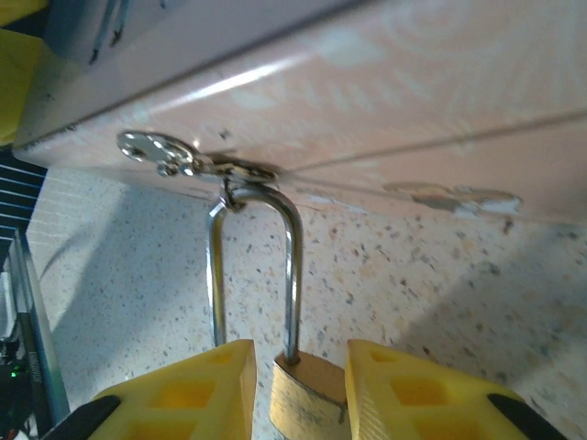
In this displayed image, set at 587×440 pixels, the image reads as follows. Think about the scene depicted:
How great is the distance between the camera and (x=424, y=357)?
0.102m

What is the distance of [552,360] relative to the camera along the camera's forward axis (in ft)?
0.269

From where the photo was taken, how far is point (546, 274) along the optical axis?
86 millimetres

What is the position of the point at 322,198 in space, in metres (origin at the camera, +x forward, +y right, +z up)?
(0.107, 0.008, 0.008)

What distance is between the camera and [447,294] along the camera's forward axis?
101 mm

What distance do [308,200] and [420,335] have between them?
53mm

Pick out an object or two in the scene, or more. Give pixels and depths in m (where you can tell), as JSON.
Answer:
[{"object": "clasp", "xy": [156, 151], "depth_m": 0.070}, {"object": "pink box", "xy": [413, 92]}, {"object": "tiny brass padlock", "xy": [307, 394], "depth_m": 0.099}]

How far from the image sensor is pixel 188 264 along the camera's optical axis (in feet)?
0.643

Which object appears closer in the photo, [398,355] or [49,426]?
[398,355]

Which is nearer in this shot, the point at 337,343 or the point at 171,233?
the point at 337,343

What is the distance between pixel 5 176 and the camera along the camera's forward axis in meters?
0.523

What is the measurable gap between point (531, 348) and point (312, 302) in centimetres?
6.9

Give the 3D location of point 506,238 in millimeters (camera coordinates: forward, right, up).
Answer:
(94, 56, -4)

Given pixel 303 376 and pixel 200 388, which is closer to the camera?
pixel 200 388

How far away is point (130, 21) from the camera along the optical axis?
69mm

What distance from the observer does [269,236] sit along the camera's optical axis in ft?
0.513

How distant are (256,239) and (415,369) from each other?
0.333 feet
